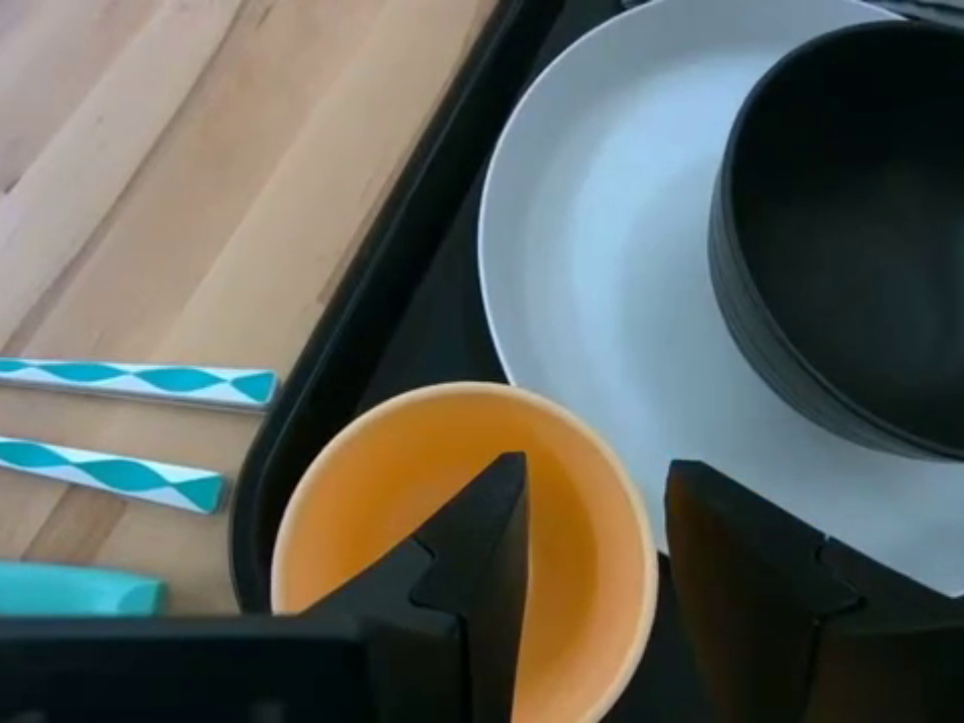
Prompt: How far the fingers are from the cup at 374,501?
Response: 3.0 in

